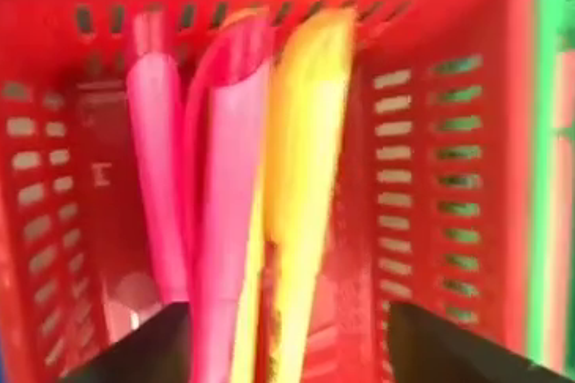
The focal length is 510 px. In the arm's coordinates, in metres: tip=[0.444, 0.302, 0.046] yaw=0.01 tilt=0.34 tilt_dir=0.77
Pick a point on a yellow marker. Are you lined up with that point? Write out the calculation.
Yellow marker: at (298, 189)
Where the gripper would land: (271, 308)
Offset right in the image ~ 0.003 m
Offset up in the image ~ 0.029 m
Image right, in the arm's axes = (cos(yaw), sin(yaw)) = (cos(0.01), sin(0.01)) = (1.000, 0.010)
Image up, in the arm's axes = (-sin(yaw), cos(yaw)) = (-0.010, 1.000)
Move = offset right * image right + offset up * image up = 0.003 * (1.000, 0.010) + 0.029 * (-0.010, 1.000) = (0.003, 0.029) m
New position = tip + move = (0.444, 0.302) + (0.003, 0.029) = (0.447, 0.331) m
Length of the move = sqrt(0.003**2 + 0.029**2) = 0.029 m
Lined up (within 0.02 m)? 0.029 >= 0.02, so no
